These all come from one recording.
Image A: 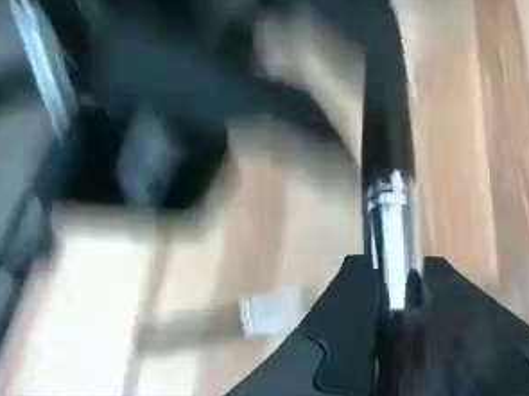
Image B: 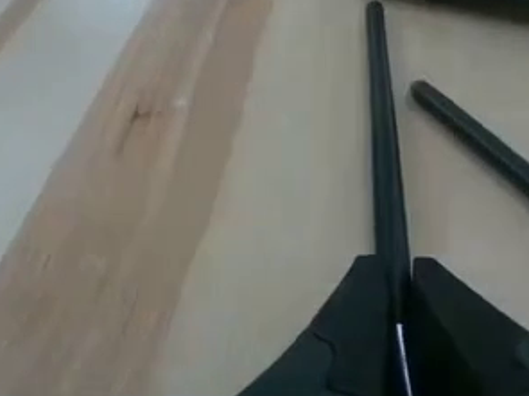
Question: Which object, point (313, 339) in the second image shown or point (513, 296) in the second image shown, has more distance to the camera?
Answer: Point (513, 296) in the second image shown

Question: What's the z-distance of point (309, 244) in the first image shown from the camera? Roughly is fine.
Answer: About 34 centimeters

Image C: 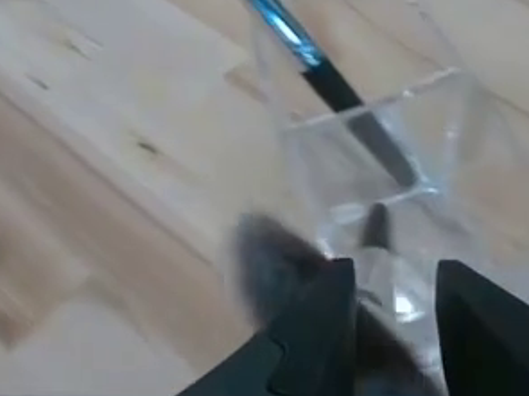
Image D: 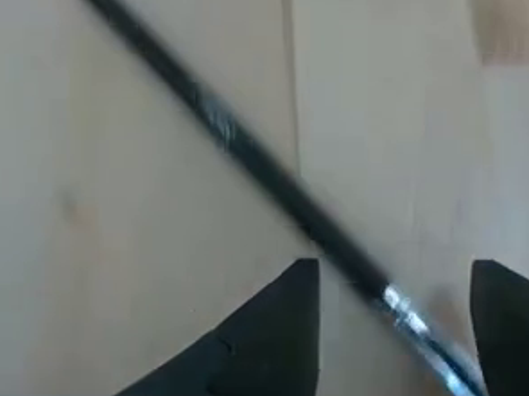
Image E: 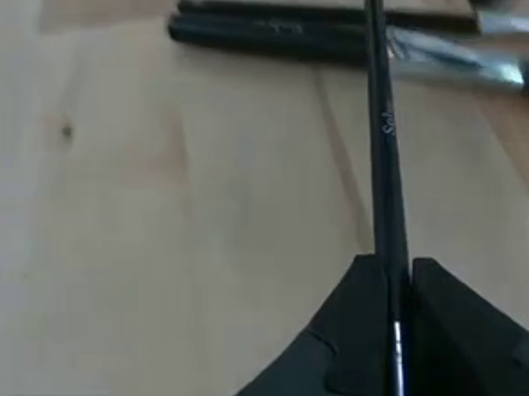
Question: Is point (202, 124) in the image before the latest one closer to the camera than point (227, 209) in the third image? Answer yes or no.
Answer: Yes

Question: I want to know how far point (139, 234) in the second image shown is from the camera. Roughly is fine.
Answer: About 12 centimeters

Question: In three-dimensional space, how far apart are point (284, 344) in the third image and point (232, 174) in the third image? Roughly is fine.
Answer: About 20 centimeters

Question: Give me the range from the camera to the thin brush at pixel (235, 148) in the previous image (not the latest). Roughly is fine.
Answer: About 13 centimeters

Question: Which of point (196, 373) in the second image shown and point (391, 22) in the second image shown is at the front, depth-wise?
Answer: Point (196, 373) in the second image shown

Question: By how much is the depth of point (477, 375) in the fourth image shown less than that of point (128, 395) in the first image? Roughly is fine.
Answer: 24 centimeters

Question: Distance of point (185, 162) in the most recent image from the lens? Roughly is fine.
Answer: About 16 centimeters

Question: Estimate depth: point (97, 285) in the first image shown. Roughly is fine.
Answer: About 42 centimeters

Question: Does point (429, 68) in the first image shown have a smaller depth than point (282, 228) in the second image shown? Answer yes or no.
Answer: No

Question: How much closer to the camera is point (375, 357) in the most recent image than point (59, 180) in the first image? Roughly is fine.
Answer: 14 centimeters

